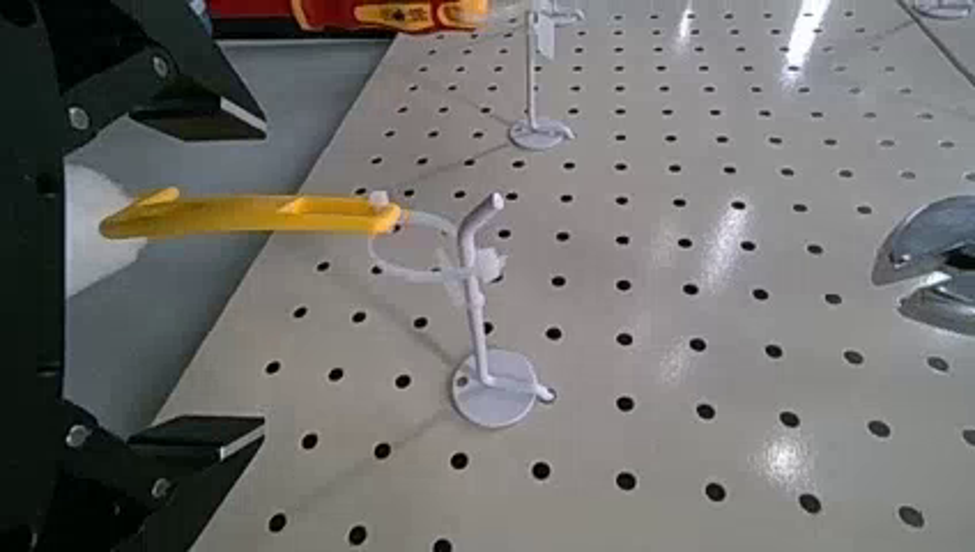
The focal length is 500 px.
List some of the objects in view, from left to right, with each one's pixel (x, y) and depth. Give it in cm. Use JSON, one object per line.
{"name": "white metal hook", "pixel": [493, 387], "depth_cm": 19.2}
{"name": "white metal hook", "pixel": [534, 132], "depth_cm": 30.3}

